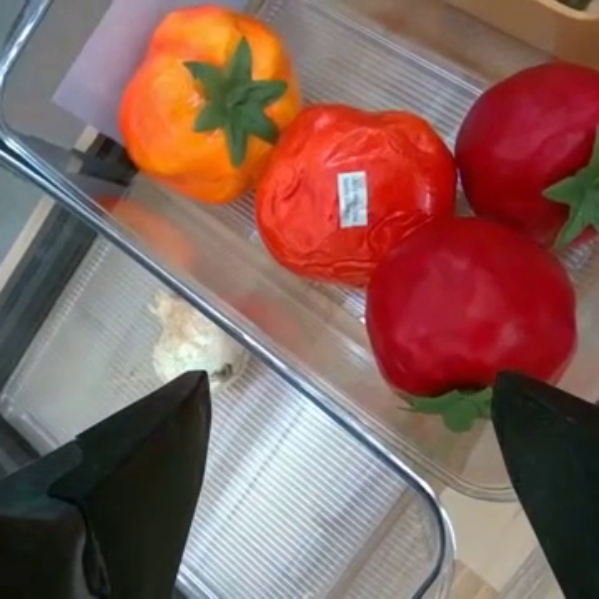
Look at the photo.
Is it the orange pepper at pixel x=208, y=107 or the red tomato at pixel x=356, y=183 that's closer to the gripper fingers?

red tomato

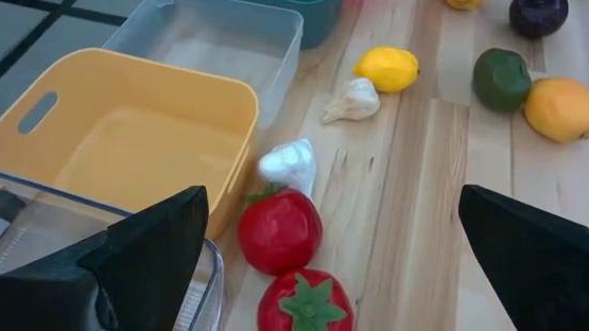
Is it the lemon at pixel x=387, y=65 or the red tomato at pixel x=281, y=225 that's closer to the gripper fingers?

red tomato

